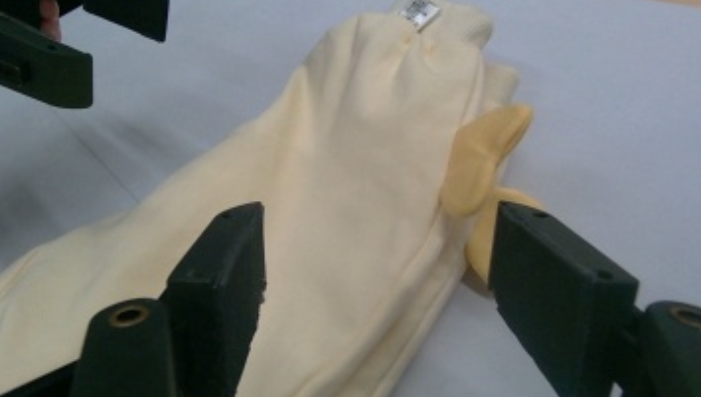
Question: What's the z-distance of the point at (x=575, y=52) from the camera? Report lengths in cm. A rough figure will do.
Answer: It's 26 centimetres away.

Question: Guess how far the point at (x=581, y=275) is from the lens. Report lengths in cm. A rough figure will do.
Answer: Maybe 7 centimetres.

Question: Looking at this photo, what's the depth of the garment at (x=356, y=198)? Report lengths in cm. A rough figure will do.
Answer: The depth is 18 centimetres.

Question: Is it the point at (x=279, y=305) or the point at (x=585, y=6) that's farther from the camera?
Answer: The point at (x=585, y=6) is the more distant one.

